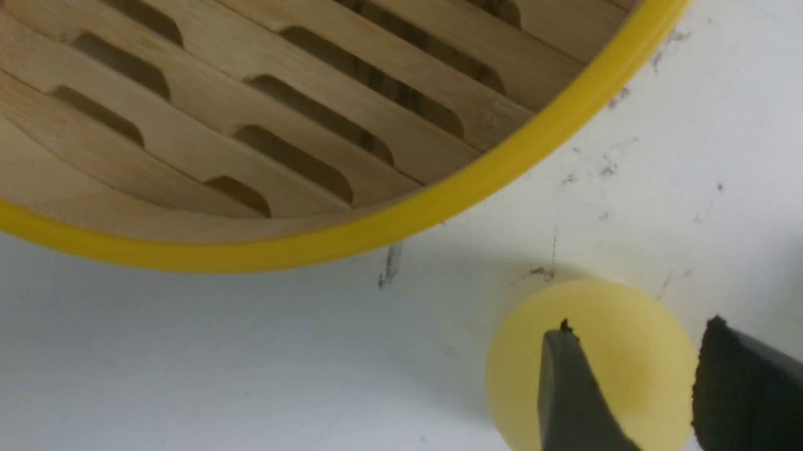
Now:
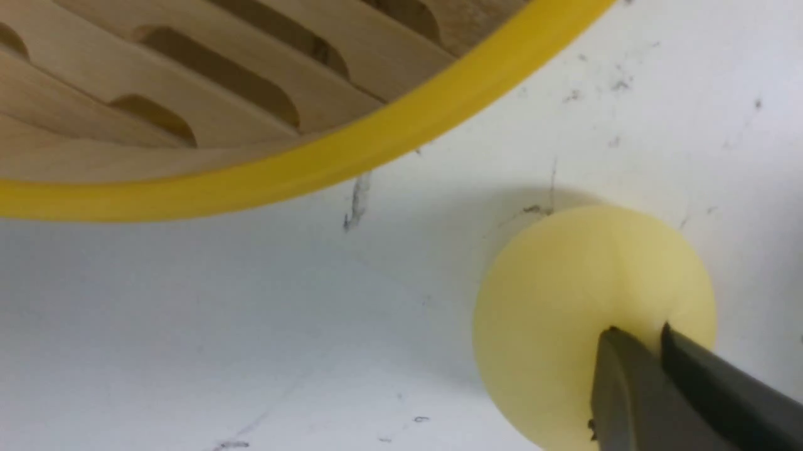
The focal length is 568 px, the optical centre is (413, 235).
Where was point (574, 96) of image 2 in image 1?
[570, 179]
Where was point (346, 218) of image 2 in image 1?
[381, 277]
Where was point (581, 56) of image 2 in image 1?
[574, 148]
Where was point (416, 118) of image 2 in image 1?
[452, 196]
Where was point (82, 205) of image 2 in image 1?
[202, 257]
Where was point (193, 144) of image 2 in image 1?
[268, 215]
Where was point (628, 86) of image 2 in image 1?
[614, 172]
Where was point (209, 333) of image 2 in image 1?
[256, 378]
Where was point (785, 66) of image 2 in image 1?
[739, 157]
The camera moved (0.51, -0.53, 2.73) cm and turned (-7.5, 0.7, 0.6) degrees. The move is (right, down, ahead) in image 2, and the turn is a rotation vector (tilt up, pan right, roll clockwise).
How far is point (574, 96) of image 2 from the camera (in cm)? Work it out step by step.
In image 1: (570, 179)
Lens distortion: small
Corrected for the turn = (570, 179) rotated by (7.5, -0.7, -0.6) degrees = (565, 101)
Parallax in x = 565 - 574 = -9 px, too small to triangulate
Depth by eye ≈ 13.0 cm
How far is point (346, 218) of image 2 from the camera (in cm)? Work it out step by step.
In image 1: (381, 277)
Lens distortion: small
Corrected for the turn = (381, 277) rotated by (7.5, -0.7, -0.6) degrees = (374, 203)
Parallax in x = 374 - 346 = 28 px
Pixels from centre = 374 - 413 = -39 px
Depth = (focal length · move right - pixels from centre · move ahead) / parallax = (568 · 0.51 - (-39) · 2.73) / 28 = (289.68 - (-106.47)) / 28 = 396.15 / 28 = 14.1 cm
